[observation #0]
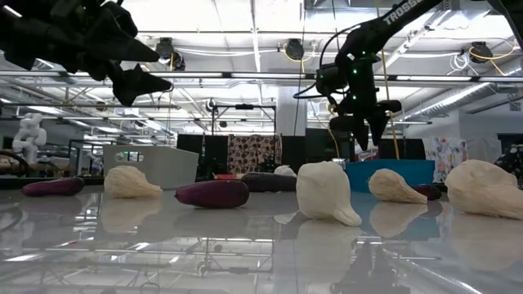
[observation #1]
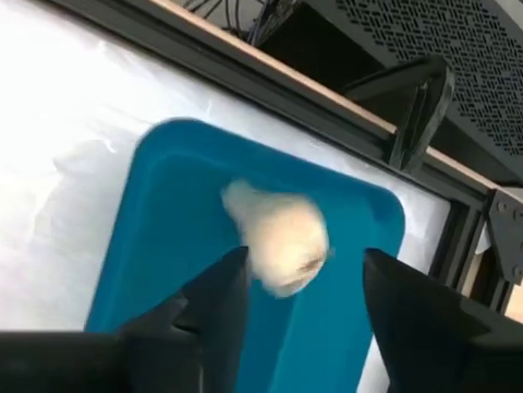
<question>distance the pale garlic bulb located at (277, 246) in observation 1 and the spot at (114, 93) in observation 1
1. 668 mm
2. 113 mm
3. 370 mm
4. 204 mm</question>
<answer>2</answer>
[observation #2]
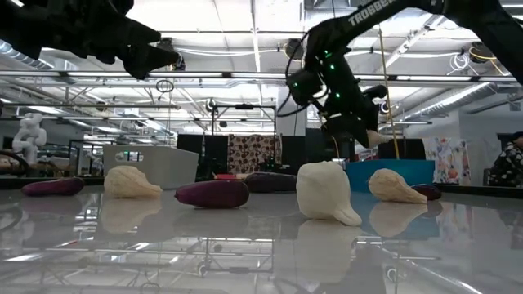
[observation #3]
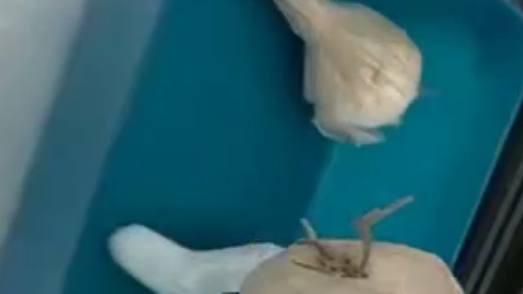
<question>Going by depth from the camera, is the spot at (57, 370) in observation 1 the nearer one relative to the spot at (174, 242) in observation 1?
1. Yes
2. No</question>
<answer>1</answer>
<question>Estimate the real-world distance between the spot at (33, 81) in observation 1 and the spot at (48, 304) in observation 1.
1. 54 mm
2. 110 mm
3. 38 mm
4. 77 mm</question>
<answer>2</answer>
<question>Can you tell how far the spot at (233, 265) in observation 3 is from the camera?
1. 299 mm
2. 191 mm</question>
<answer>2</answer>
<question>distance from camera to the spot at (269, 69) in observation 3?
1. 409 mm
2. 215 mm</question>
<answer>2</answer>
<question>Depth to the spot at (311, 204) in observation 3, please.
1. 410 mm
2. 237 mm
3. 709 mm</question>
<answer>2</answer>
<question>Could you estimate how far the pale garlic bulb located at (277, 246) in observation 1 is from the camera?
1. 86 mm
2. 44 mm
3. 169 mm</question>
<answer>3</answer>
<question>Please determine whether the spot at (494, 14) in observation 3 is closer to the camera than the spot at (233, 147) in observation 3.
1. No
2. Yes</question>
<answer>2</answer>
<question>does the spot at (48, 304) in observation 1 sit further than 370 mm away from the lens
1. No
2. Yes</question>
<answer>1</answer>
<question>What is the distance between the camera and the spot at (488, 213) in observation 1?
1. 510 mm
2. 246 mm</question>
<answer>2</answer>
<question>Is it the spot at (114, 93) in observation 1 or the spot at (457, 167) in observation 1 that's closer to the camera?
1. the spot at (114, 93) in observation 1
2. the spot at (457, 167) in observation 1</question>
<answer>1</answer>
